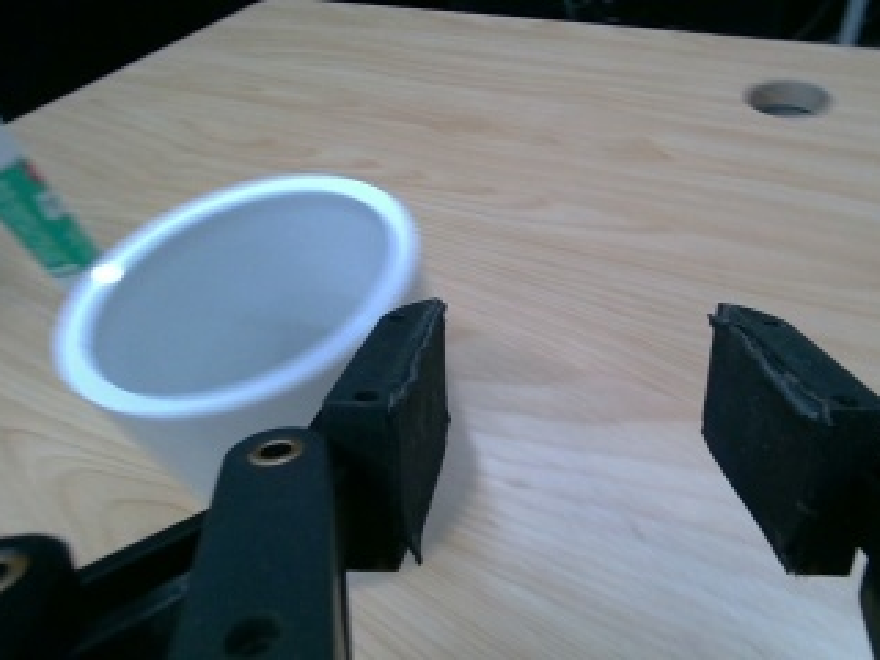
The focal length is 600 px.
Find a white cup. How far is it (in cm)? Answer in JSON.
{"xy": [221, 314], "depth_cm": 18.2}
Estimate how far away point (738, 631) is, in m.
0.164
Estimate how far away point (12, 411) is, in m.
0.253
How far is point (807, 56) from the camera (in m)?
0.402
